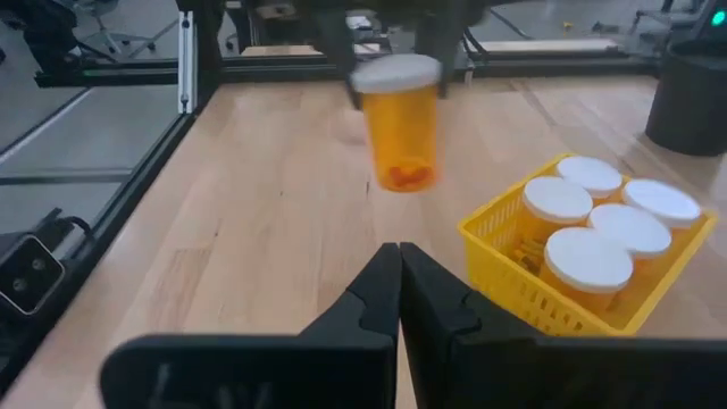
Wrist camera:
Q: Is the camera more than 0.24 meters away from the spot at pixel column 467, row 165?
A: yes
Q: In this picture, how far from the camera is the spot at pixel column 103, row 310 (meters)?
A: The spot at pixel column 103, row 310 sits about 0.275 meters away.
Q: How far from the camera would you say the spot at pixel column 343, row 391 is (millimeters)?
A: Estimated at 35 millimeters.
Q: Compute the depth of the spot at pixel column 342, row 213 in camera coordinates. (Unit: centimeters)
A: Roughly 35.6 centimeters from the viewpoint.
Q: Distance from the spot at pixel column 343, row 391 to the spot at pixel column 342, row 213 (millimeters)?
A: They're about 322 millimeters apart.
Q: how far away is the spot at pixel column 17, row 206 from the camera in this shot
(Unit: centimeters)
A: Roughly 164.7 centimeters from the viewpoint.
